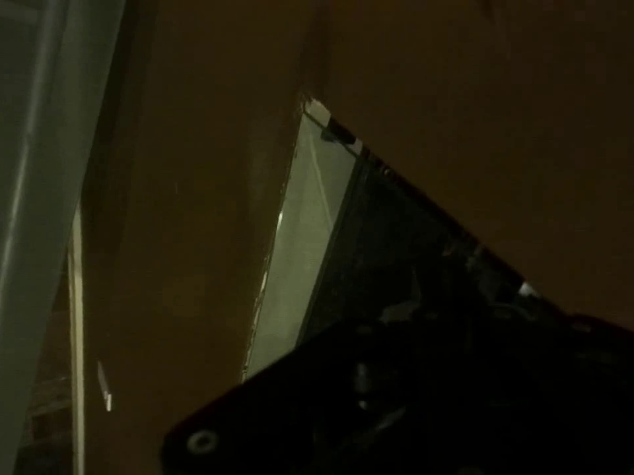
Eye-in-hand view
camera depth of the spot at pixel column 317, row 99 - 344 mm
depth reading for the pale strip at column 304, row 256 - 439 mm
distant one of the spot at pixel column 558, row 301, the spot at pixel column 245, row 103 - The spot at pixel column 245, row 103
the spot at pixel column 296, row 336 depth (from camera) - 476 mm
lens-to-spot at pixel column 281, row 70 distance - 381 mm
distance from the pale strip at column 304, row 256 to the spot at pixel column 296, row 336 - 87 mm
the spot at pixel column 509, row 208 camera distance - 222 mm
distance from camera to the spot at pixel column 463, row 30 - 237 mm
